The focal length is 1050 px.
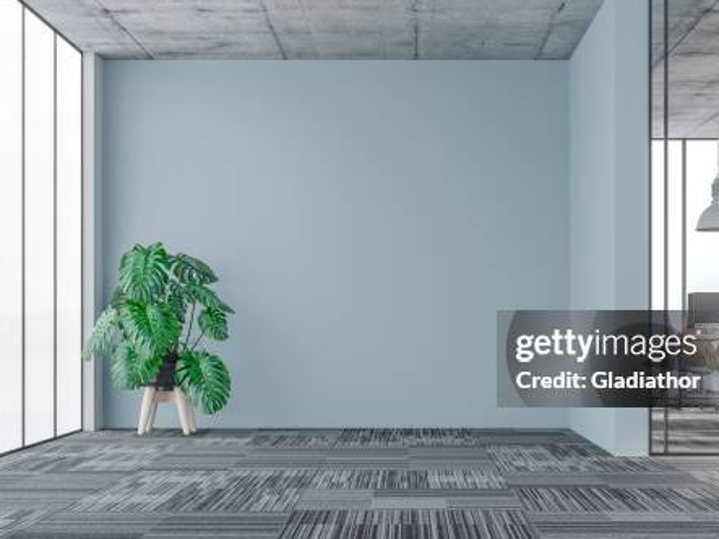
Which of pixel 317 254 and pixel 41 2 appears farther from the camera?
pixel 317 254

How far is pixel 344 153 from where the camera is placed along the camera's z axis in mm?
9005

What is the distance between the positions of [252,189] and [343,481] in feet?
11.6

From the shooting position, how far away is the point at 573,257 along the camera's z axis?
8.66 meters

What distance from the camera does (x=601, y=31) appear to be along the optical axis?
745 cm

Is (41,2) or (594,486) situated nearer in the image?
(594,486)

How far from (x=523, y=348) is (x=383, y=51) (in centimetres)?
278

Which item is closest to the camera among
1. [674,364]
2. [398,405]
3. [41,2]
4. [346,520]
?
[346,520]

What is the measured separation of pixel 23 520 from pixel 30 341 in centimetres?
338

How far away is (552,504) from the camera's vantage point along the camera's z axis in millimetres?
5396

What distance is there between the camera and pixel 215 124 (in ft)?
29.7

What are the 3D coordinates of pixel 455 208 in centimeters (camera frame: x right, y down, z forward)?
(82, -52, 898)

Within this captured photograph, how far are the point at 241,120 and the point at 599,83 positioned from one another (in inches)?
124

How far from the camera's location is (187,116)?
9068 millimetres

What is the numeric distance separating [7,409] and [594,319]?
178 inches

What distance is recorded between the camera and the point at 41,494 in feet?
19.2

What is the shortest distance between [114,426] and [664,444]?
15.0 ft

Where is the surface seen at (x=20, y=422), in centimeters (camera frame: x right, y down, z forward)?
(-254, 115, 800)

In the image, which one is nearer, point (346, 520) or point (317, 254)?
point (346, 520)

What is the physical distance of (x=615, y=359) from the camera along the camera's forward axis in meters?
7.79

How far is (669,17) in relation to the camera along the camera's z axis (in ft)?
25.6

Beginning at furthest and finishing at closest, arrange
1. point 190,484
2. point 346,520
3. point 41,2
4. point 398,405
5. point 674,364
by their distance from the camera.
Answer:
point 674,364
point 398,405
point 41,2
point 190,484
point 346,520

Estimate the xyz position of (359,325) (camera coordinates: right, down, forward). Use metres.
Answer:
(0.00, 0.48, 8.96)
